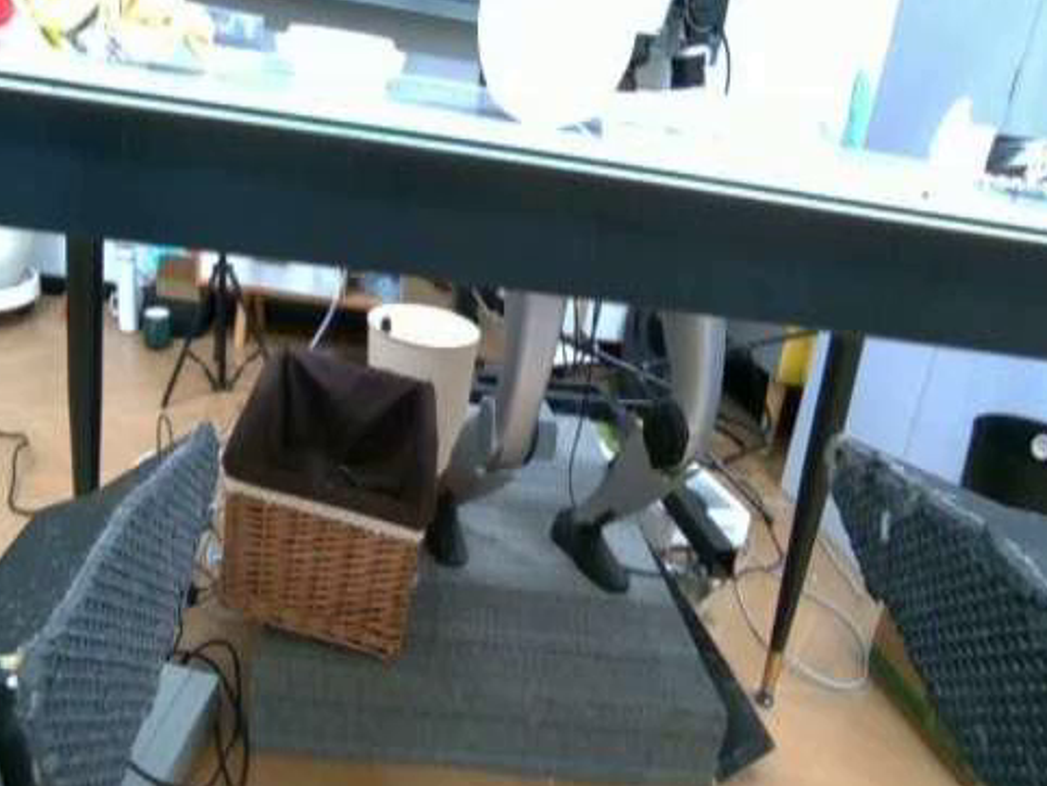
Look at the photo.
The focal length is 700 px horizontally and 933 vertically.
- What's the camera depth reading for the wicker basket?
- 42.1 inches
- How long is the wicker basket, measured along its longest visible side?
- 11.3 inches
